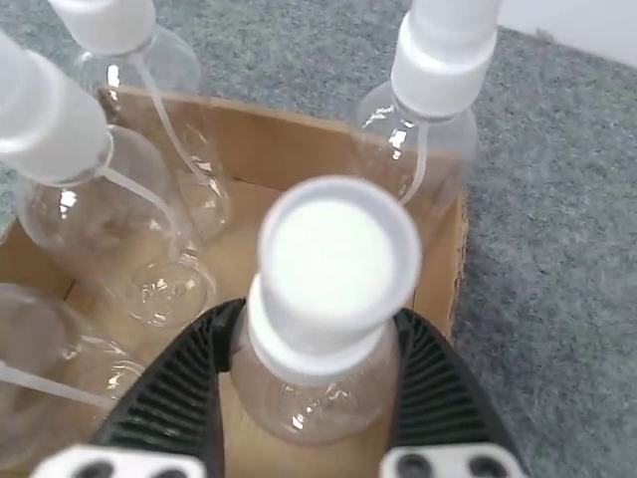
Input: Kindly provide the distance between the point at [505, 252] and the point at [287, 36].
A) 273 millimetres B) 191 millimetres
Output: B
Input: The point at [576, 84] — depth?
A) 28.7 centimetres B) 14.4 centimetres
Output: A
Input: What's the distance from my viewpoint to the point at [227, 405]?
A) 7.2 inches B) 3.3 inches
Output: A
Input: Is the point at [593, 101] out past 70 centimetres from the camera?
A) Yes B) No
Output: B
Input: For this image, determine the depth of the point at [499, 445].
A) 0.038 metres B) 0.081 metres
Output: B
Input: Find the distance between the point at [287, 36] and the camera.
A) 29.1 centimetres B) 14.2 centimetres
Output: A
